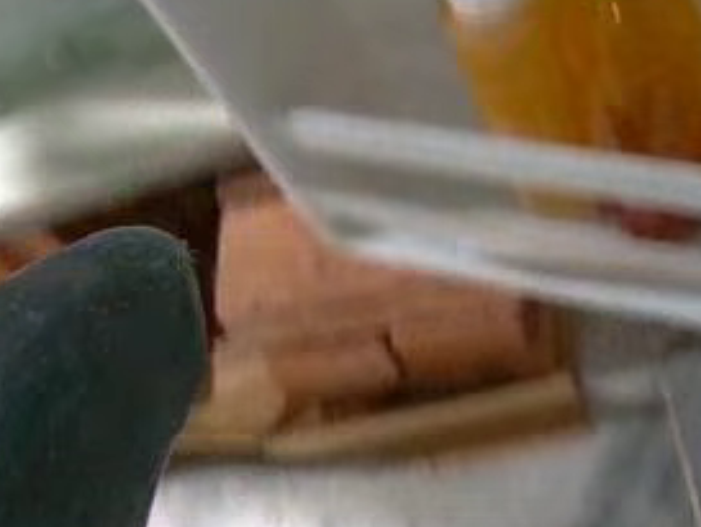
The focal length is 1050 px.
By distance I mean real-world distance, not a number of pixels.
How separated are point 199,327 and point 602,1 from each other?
0.341 m

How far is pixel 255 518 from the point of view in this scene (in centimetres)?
89.5

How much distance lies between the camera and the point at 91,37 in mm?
791

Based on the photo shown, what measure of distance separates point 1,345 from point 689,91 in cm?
41.2

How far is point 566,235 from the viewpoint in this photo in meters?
0.524

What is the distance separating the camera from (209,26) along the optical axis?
18.49 inches

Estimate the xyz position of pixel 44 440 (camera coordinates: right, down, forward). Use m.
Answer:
(-0.020, 0.012, 0.072)

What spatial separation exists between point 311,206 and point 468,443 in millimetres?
341

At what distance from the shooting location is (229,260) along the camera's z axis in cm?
77.9

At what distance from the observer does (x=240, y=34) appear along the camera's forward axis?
486 millimetres

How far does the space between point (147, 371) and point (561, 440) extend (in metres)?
0.773

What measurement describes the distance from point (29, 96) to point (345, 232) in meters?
0.360

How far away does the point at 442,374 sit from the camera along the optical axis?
819 mm

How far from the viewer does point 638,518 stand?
779 millimetres

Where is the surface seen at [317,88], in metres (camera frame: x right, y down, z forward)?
(-0.017, -0.090, 0.540)

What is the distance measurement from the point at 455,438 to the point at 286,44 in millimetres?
429

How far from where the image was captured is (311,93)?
0.539 m

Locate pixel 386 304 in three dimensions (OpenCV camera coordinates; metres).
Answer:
(0.025, 0.030, 0.746)
